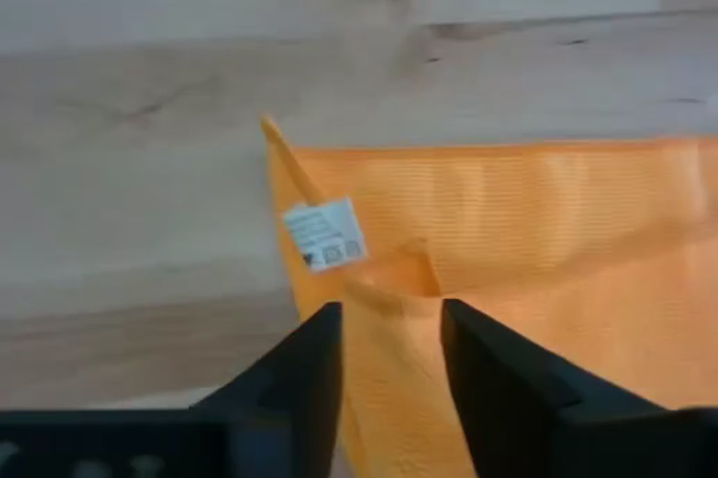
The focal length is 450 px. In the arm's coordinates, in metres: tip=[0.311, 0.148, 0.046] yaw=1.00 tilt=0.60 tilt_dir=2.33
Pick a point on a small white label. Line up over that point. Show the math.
Small white label: pixel (322, 236)
Spot straight below the gripper: (359, 328)
Error right in the picture ≈ -0.013 m
Error up in the picture ≈ 0.031 m
Picture right, in the arm's axes = (cos(yaw), sin(yaw)) = (cos(1.00), sin(1.00)) = (0.540, 0.841)
Picture up, in the arm's axes = (-sin(yaw), cos(yaw)) = (-0.841, 0.540)
Move = error right × picture right + error up × picture up = -0.013 × (0.540, 0.841) + 0.031 × (-0.841, 0.540) = (-0.033, 0.006) m
New position = tip + move = (0.311, 0.148) + (-0.033, 0.006) = (0.278, 0.154) m
Distance to move = √((-0.033)² + 0.006²) = 0.034 m
Already lined up (within 0.02 m)? 0.034 ≥ 0.02, so no
